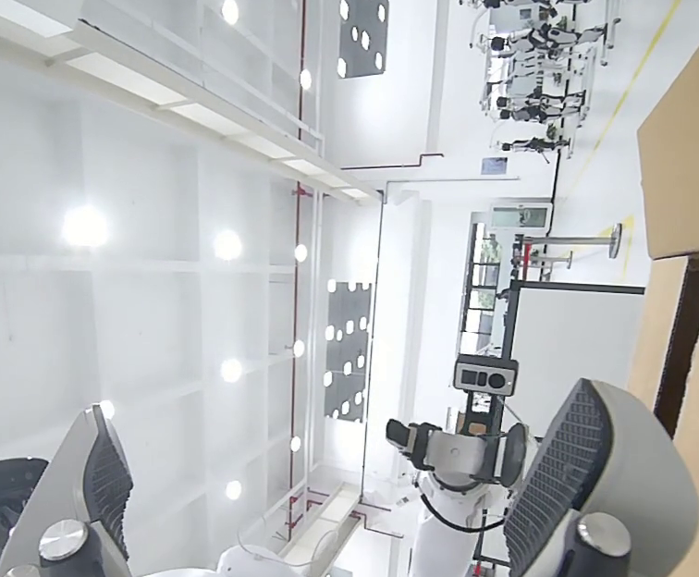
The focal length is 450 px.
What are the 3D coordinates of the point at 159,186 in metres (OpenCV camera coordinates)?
(-2.330, -1.187, 5.540)

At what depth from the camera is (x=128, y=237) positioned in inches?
201.71

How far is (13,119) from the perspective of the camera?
410.5 cm

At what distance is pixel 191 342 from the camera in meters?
5.86

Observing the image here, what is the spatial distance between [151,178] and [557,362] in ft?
17.94

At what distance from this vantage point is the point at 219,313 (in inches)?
248.20

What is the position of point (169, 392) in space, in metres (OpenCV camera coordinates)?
(-2.280, 1.359, 5.437)

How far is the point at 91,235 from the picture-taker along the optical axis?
4.73 meters

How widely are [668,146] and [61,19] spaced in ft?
14.95

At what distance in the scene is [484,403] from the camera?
48.8 centimetres

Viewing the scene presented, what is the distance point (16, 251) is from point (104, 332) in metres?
1.20

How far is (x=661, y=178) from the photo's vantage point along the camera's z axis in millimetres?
396

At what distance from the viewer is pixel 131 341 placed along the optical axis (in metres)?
5.07

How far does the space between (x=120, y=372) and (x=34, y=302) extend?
1.20m

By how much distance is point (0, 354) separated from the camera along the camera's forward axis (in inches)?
151.44

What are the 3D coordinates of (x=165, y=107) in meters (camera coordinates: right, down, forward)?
(-2.146, -2.049, 5.374)
